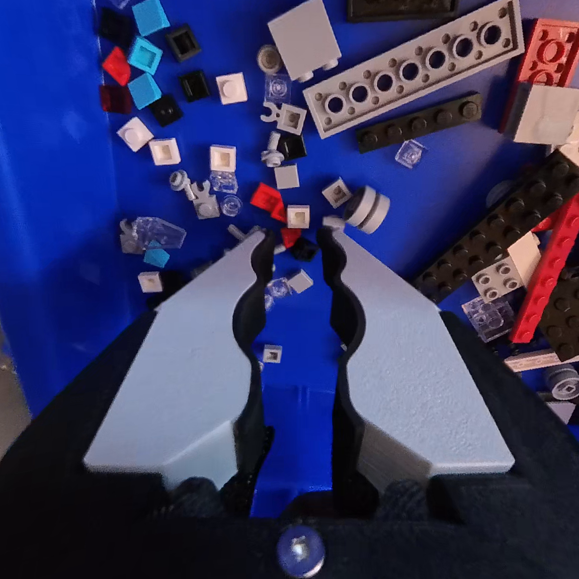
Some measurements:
Operator: I'm trying to tell which is farther from the camera, the blue bin near (2,51) or point (36,208). Answer in a sentence.
Robot: Seen from the camera, of the blue bin near (2,51) and point (36,208) the further one is point (36,208).
Operator: What depth does the camera see point (300,468) at? Answer in a sentence.
Robot: The estimated depth of point (300,468) from the camera is 17.6 cm.
Operator: For point (287,27) and point (171,417), whose distance to the camera is larger? Answer in a sentence.
Robot: Of point (287,27) and point (171,417), the one with the larger depth is point (287,27).
Operator: So how far is the blue bin near (2,51) from point (36,208)? Answer in a sentence.
Robot: The distance from the blue bin near (2,51) to point (36,208) is 3.8 cm.
Operator: Please tell me the depth of point (73,331) as seen from the camera. Answer in a sentence.
Robot: The z-distance from the camera to point (73,331) is 14.2 cm.
Operator: distance camera point (102,185)
Answer in a sentence.
Robot: Judging by eye, point (102,185) is 14.2 cm from the camera.
Operator: Point (260,90) — depth? Answer in a sentence.
Robot: From where the picture was taken, point (260,90) is about 12.8 cm away.
Operator: Can you measure point (300,468) to point (171,417)? Answer in a sentence.
Robot: Going straight from point (300,468) to point (171,417) covers 12.0 cm.
